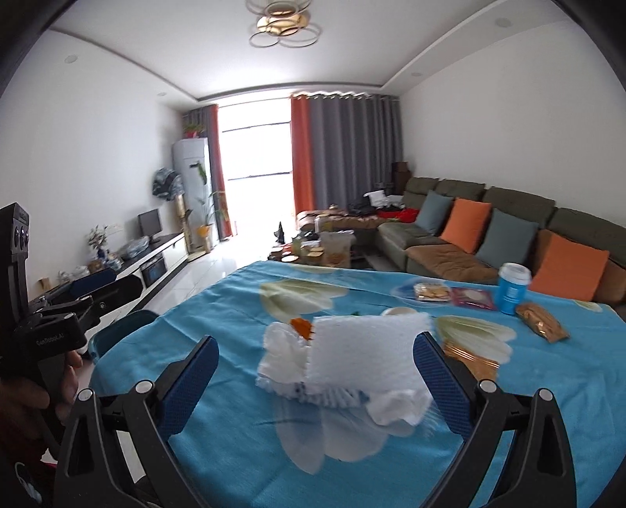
the sofa at pixel (450, 260)-the blue paper cup at pixel (510, 290) closer to camera:
blue paper cup
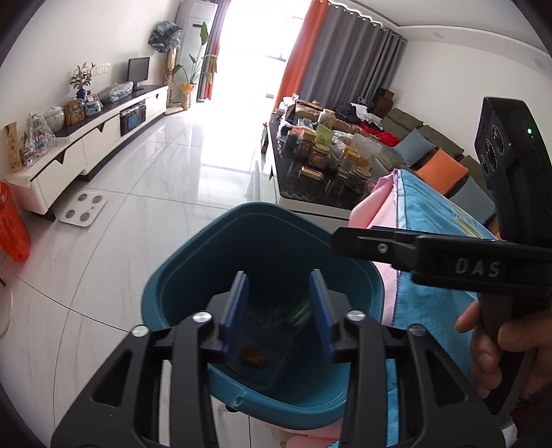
pixel (229, 177)-pixel (169, 87) closer to camera:
pixel (229, 177)
